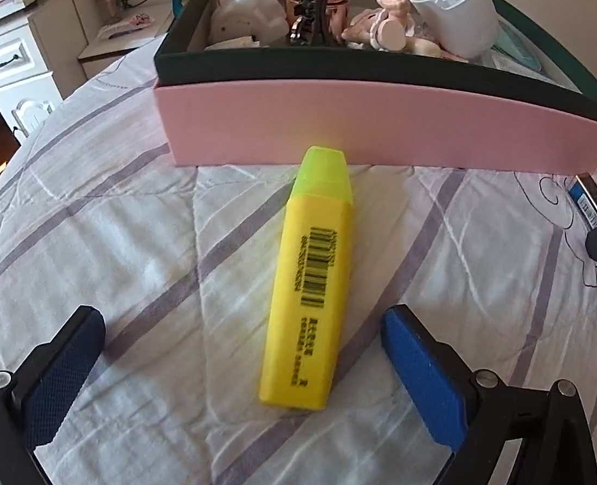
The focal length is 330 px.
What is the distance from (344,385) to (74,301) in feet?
0.342

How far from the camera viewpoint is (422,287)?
12.4 cm

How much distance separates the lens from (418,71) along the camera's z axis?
118 millimetres

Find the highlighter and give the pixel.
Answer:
(310, 284)

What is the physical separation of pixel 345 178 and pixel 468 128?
0.071 metres

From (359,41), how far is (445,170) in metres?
0.090

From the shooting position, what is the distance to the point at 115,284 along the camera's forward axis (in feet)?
0.373

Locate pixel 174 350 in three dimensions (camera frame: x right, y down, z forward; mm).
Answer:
(-41, 37, 104)

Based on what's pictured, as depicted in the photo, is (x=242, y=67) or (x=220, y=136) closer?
(x=242, y=67)

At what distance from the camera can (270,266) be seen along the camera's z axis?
125 millimetres

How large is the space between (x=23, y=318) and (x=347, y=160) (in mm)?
162

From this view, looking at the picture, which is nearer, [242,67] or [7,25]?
[242,67]

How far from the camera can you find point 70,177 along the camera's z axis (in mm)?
140

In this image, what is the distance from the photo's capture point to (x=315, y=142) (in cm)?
14.6

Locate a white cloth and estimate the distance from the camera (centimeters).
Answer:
(139,268), 11.9 centimeters

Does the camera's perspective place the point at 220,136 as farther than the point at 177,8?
No

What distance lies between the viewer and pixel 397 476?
0.281 feet

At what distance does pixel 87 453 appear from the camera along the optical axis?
79 mm

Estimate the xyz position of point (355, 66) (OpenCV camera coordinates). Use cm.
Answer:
(2.4, -6.7, 11.6)
